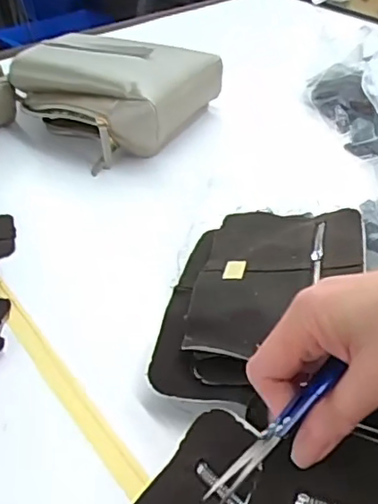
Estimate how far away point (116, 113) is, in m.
0.677
